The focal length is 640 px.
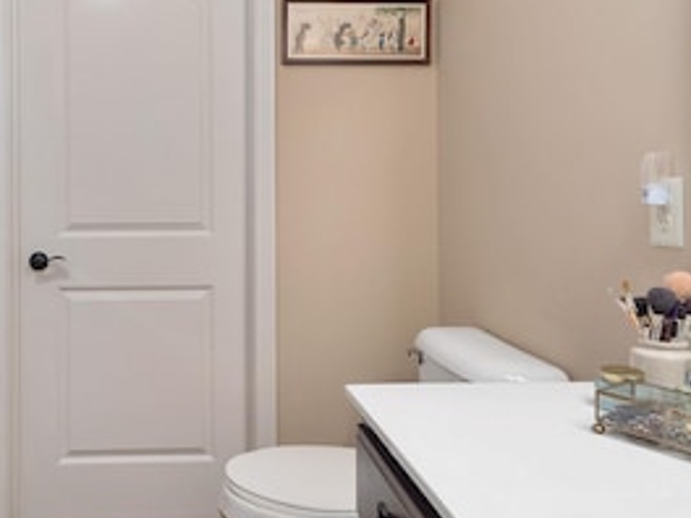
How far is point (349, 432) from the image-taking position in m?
2.21

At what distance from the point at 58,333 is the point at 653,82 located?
5.77ft

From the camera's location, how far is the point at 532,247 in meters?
1.65

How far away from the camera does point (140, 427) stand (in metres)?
2.09

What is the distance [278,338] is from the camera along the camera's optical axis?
2.13m

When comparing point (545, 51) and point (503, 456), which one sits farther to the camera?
point (545, 51)

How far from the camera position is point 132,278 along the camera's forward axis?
2048 mm

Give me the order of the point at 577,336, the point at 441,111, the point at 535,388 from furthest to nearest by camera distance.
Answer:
1. the point at 441,111
2. the point at 577,336
3. the point at 535,388

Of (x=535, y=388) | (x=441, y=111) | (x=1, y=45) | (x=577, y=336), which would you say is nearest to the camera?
(x=535, y=388)

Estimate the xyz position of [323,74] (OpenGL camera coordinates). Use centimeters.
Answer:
(-9, 61, -207)

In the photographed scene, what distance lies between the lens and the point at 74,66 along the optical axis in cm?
191

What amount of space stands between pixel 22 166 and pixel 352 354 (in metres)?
1.25

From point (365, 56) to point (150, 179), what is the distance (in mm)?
808

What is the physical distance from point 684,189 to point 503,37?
0.72m

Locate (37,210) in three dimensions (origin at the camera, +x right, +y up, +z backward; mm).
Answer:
(-1018, 161, -1937)

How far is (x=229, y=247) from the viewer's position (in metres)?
2.12

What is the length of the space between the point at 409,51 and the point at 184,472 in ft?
5.16

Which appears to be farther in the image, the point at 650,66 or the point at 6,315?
the point at 6,315

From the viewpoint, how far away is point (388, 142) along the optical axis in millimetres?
2156

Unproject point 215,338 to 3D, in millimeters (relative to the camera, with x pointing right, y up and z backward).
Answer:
(-458, -259, -2136)

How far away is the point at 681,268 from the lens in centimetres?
120

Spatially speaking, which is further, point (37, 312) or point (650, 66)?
point (37, 312)

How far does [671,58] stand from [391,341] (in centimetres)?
125
